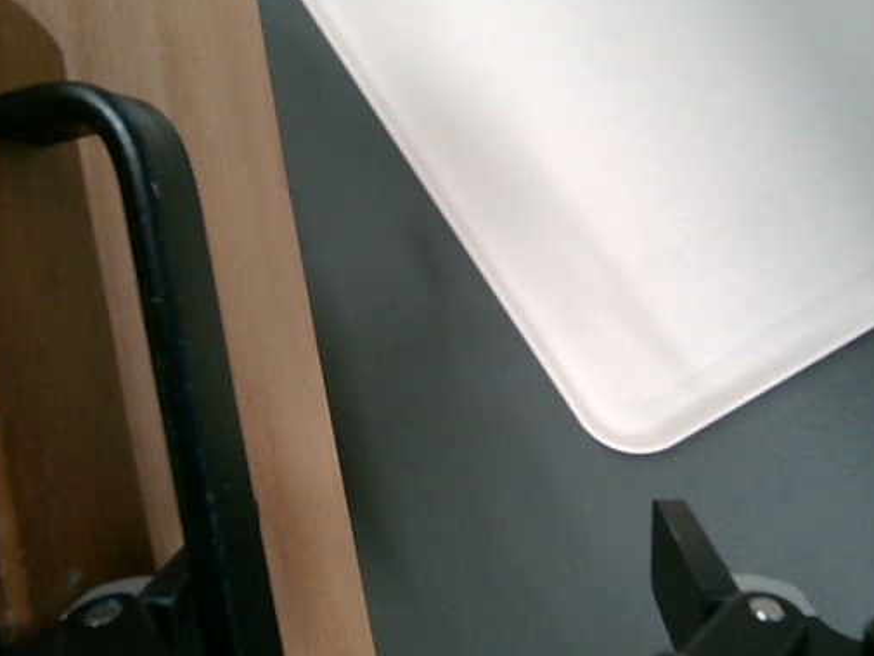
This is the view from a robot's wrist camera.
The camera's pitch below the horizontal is 70 deg.
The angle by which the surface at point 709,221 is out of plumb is 89 deg.
